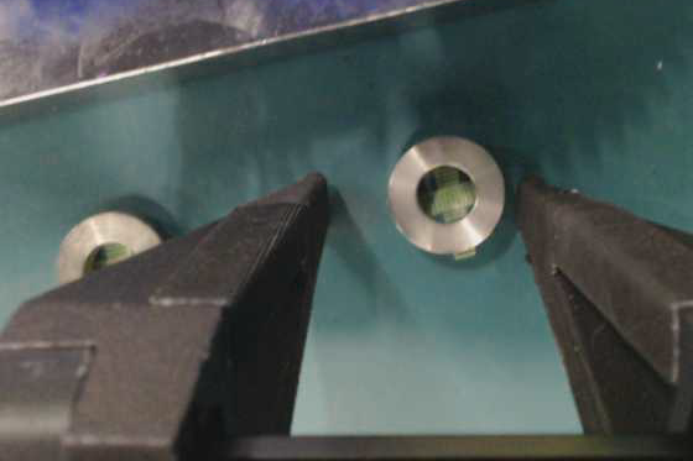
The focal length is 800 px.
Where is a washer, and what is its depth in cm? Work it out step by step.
Location: (458, 237)
Endpoints: (446, 136), (446, 253)
Size in the image = 253 - 136 = 117 px
Actual size ≈ 2.4 cm
Depth = focal length * actual size / size in the image = 800 * 2.4 / 117 = 16.4 cm
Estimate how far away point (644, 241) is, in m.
0.111
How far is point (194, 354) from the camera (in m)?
0.080
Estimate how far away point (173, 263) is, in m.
0.103
